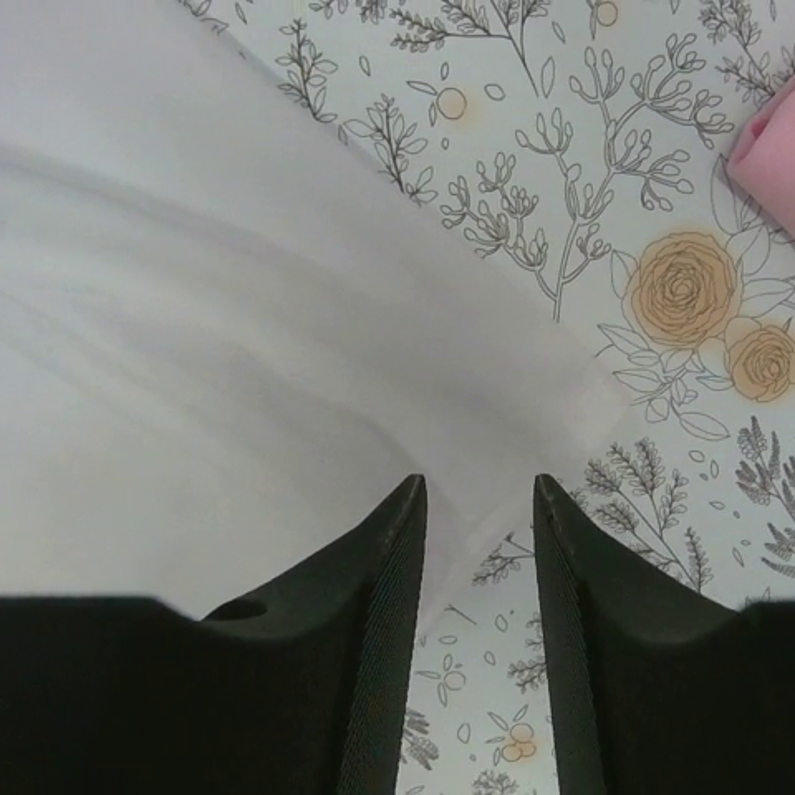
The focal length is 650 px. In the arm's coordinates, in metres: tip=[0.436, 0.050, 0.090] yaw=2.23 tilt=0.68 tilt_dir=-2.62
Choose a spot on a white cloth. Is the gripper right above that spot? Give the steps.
White cloth: at (221, 338)
Going straight down, the gripper lands at: (455, 417)
Gap right in the image ≈ -0.076 m
Gap up in the image ≈ 0.027 m
Image right, in the arm's axes = (cos(yaw), sin(yaw)) = (cos(2.23), sin(2.23)) = (-0.612, 0.790)
Image up, in the arm's axes = (-sin(yaw), cos(yaw)) = (-0.790, -0.612)
Move = gap right × image right + gap up × image up = -0.076 × (-0.612, 0.790) + 0.027 × (-0.790, -0.612) = (0.025, -0.077) m
Target = tip + move = (0.436, 0.050) + (0.025, -0.077) = (0.461, -0.027) m
Distance to move = √(0.025² + (-0.077)²) = 0.081 m
Lined up (within 0.02 m)? 0.081 ≥ 0.02, so no
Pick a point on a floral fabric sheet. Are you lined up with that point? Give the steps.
Floral fabric sheet: at (779, 462)
Going straight down, the gripper lands at: (455, 417)
Gap right in the image ≈ 0.119 m
Gap up in the image ≈ -0.020 m
Image right, in the arm's axes = (cos(yaw), sin(yaw)) = (cos(2.23), sin(2.23)) = (-0.612, 0.790)
Image up, in the arm's axes = (-sin(yaw), cos(yaw)) = (-0.790, -0.612)
Move = gap right × image right + gap up × image up = 0.119 × (-0.612, 0.790) + (-0.020) × (-0.790, -0.612) = (-0.057, 0.106) m
Target = tip + move = (0.436, 0.050) + (-0.057, 0.106) = (0.379, 0.156) m
Distance to move = √((-0.057)² + 0.106²) = 0.120 m
Lined up (within 0.02 m)? 0.120 ≥ 0.02, so no
